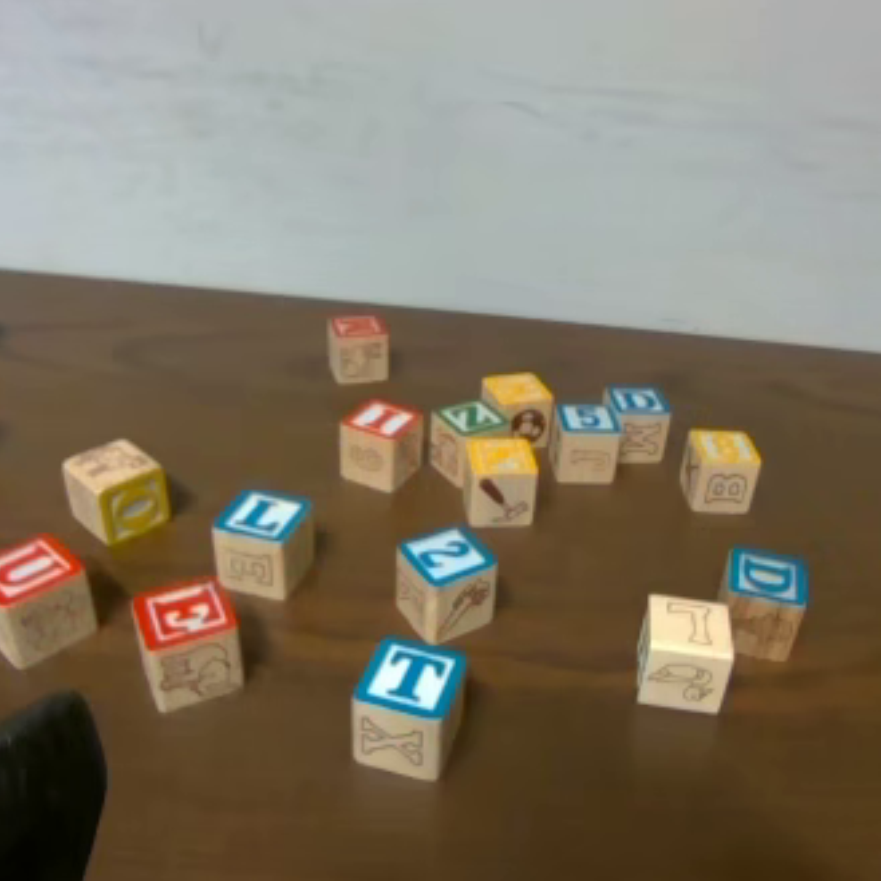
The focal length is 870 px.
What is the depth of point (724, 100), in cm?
55.0
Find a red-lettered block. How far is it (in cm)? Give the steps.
Location: (25, 582)
Endpoints: (12, 550), (55, 651)
Span in pixels = sqrt((55 - 12)**2 + (651 - 550)**2) = 110 px
Physical span ~ 4.0 cm
Distance from the camera = focal length * physical span / span in pixels = 870 * 4.0 / 110 = 31.6 cm
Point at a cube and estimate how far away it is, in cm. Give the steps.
Location: (408, 702)
Endpoints: (394, 773), (419, 647)
Span in pixels = sqrt((419 - 394)**2 + (773 - 647)**2) = 128 px
Physical span ~ 4.1 cm
Distance from the camera = focal length * physical span / span in pixels = 870 * 4.1 / 128 = 27.9 cm
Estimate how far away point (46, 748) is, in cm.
8.2
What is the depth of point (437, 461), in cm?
43.9
